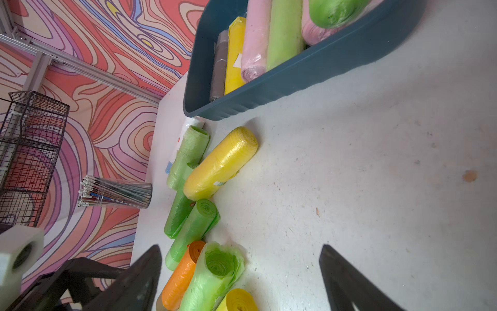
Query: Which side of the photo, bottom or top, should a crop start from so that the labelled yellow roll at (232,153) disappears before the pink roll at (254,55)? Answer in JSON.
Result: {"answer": "bottom"}
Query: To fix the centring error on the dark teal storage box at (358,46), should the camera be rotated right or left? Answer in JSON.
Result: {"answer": "right"}
